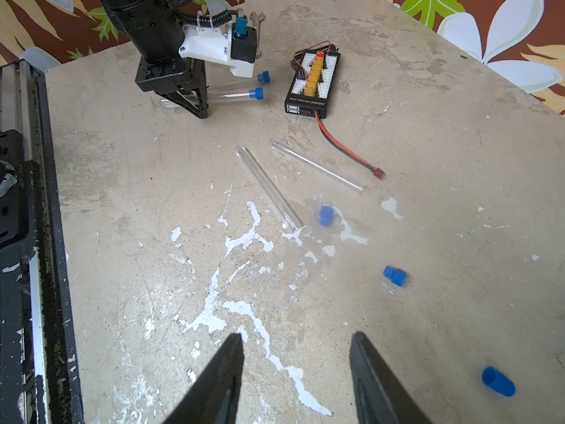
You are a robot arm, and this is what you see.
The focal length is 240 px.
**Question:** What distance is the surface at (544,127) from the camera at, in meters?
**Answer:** 0.334

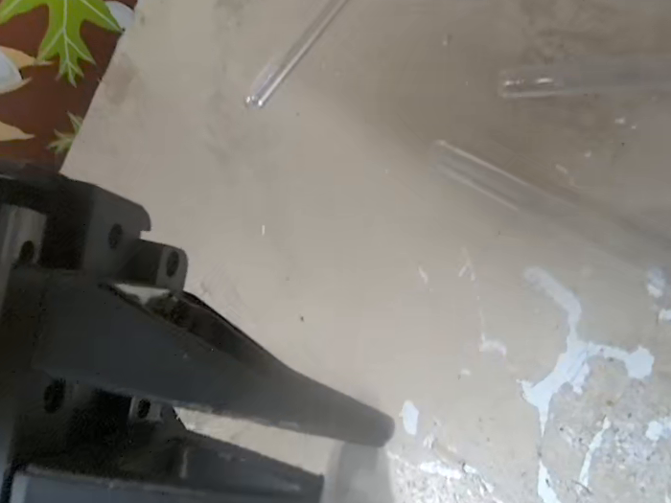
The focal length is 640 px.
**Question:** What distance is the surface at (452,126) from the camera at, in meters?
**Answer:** 0.371

